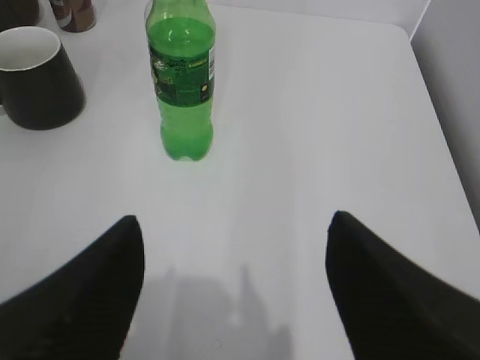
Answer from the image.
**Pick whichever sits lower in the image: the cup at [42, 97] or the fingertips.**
the fingertips

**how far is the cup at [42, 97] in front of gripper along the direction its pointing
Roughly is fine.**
approx. 0.28 meters

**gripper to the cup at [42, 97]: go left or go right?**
left

